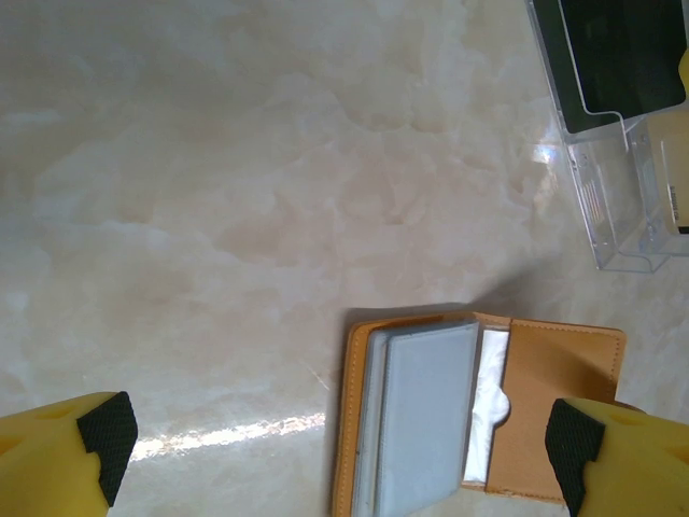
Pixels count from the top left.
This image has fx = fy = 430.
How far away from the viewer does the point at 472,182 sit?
22 cm

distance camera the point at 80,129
13 cm

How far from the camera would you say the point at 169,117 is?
14 cm

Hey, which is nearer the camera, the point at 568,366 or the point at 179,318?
The point at 179,318

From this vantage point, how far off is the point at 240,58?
15 cm

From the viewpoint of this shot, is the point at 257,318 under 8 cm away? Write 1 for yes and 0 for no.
0

